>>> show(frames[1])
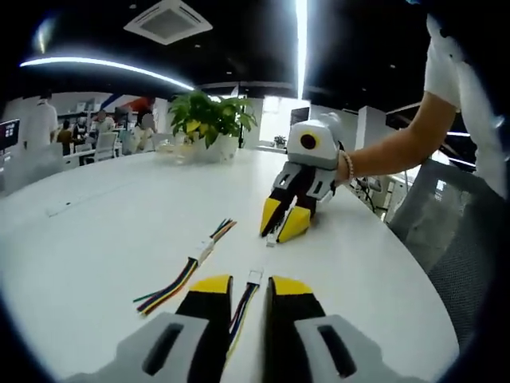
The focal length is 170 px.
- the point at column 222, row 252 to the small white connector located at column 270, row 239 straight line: 5.7 centimetres
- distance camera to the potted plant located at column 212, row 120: 58.5 centimetres
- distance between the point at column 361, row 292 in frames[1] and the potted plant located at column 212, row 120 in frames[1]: 66.2 centimetres
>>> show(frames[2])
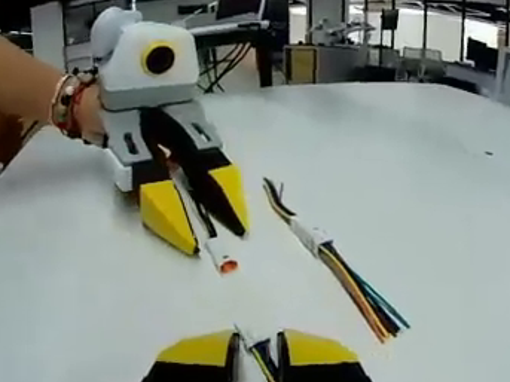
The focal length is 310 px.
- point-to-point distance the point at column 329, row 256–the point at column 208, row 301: 6.9 centimetres
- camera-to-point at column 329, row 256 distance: 16.6 centimetres
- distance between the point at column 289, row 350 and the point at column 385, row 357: 5.1 centimetres
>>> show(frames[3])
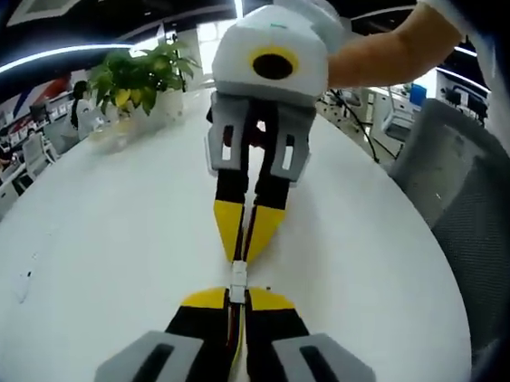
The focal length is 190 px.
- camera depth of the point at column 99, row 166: 37.7 centimetres
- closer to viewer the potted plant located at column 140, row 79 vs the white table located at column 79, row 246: The white table
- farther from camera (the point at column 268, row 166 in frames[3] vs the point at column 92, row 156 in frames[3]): The point at column 92, row 156 in frames[3]
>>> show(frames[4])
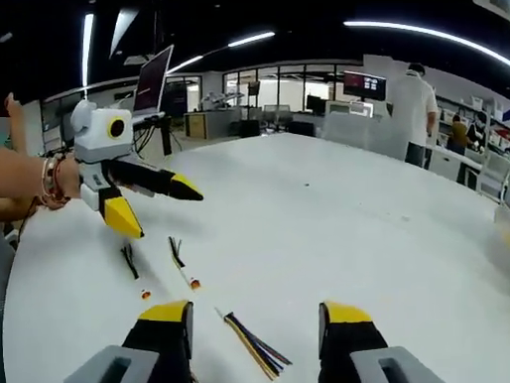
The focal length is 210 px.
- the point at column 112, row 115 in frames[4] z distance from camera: 19.9 centimetres
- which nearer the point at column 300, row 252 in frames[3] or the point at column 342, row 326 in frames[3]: The point at column 342, row 326 in frames[3]
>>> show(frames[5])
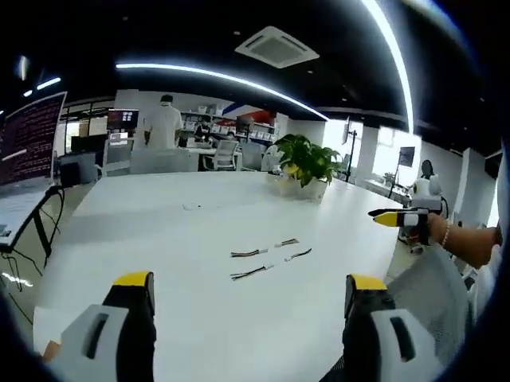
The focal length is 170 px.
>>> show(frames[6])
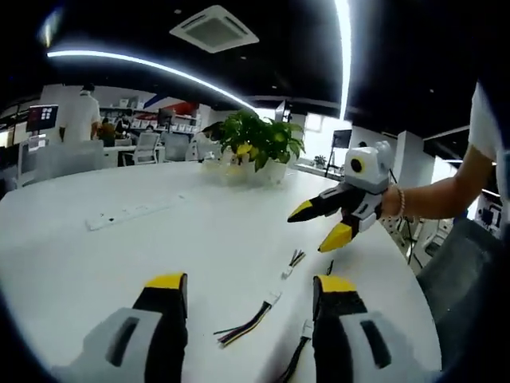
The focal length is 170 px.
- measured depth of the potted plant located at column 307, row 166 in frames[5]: 80.1 centimetres
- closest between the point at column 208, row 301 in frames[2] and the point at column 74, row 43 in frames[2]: The point at column 208, row 301 in frames[2]
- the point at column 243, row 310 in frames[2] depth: 14.2 centimetres
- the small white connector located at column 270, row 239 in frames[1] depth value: 18.3 centimetres
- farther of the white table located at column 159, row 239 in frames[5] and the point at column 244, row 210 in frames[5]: The point at column 244, row 210 in frames[5]
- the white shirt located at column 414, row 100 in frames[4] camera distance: 154.9 centimetres
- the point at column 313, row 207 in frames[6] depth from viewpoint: 24.4 centimetres
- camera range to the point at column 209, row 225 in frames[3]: 20.5 centimetres
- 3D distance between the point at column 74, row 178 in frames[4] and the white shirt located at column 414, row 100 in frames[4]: 250.4 centimetres
